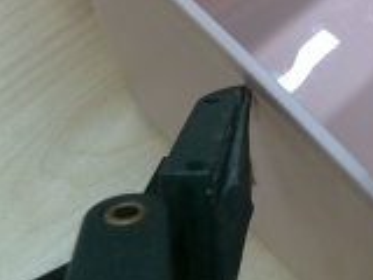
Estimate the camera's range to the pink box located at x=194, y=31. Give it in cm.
10.0 cm

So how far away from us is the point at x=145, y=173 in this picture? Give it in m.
0.224 m

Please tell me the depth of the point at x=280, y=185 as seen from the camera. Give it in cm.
12.8 cm

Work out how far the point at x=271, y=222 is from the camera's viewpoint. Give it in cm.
17.4 cm

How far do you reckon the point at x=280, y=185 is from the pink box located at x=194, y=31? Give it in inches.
1.9 in

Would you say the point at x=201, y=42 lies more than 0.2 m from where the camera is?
no

